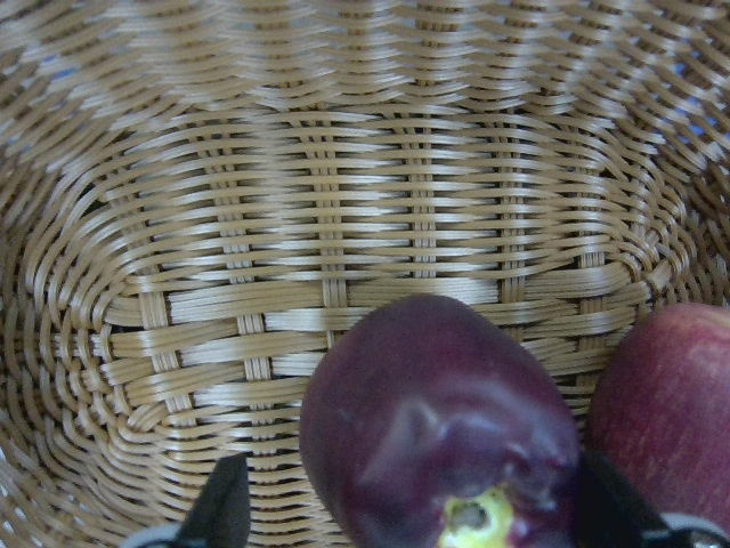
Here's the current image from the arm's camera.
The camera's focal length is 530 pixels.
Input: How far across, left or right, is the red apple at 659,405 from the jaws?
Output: Just about 7.7cm right.
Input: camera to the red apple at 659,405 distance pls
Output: Somewhere near 16.1cm.
